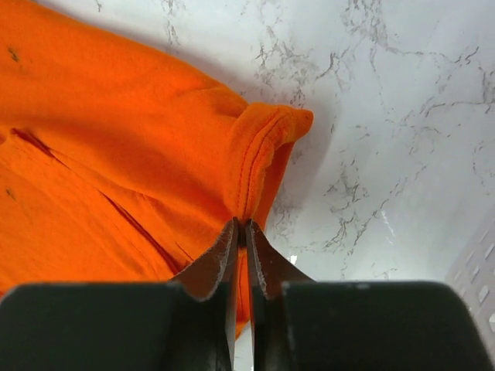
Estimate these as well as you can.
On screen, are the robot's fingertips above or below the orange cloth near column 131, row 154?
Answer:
Below.
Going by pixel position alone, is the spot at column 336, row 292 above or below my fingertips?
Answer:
Below.
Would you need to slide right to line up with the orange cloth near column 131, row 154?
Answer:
no
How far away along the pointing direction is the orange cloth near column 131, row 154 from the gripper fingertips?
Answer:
Approx. 60 mm.
